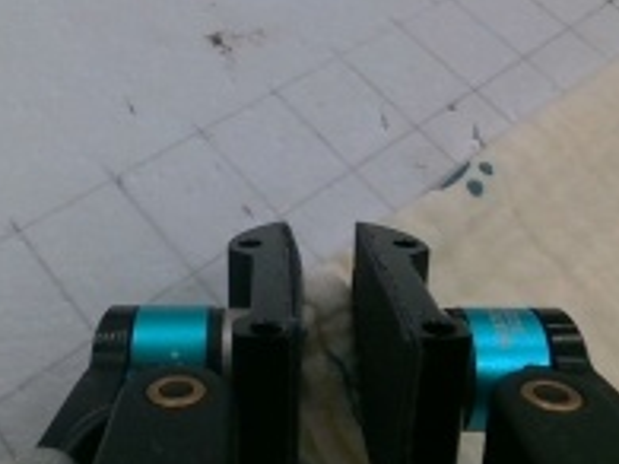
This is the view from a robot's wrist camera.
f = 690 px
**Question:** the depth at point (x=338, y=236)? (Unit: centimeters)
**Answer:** 13.0 cm

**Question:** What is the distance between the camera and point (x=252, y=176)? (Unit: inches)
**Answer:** 5.2 in

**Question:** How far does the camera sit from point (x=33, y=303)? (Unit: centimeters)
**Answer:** 10.9 cm

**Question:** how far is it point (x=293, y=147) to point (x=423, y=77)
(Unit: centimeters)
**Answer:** 3.9 cm

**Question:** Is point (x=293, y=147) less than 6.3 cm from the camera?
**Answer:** no

